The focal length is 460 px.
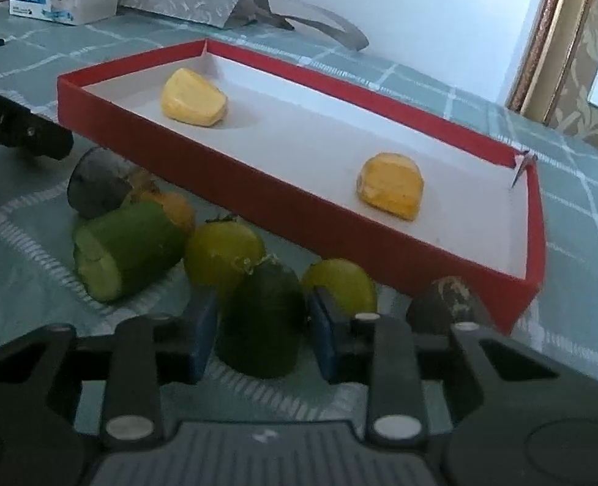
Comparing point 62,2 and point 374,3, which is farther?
point 374,3

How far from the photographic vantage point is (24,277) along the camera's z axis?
0.172m

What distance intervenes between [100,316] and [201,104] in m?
0.187

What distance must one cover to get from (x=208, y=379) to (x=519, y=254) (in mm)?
199

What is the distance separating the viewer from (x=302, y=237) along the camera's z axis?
0.776 feet

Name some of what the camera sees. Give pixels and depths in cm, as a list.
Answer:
- dark green fruit (262, 324): 15.8 cm
- red tray (289, 198): 22.5 cm

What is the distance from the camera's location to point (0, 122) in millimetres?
154

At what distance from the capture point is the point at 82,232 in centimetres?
16.9

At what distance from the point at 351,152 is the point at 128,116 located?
0.555 feet

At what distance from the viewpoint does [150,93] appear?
346 mm

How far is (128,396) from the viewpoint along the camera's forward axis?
6.6 centimetres

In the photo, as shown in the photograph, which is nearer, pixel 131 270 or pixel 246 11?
pixel 131 270

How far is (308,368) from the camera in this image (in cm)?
18.0

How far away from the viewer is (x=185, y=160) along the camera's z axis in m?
0.243

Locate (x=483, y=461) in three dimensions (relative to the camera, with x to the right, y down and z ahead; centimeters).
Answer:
(2.4, 2.9, 5.2)

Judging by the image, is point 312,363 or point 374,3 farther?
point 374,3

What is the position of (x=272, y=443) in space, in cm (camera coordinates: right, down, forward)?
(-0.3, 2.7, 5.8)

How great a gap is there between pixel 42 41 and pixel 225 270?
407 mm
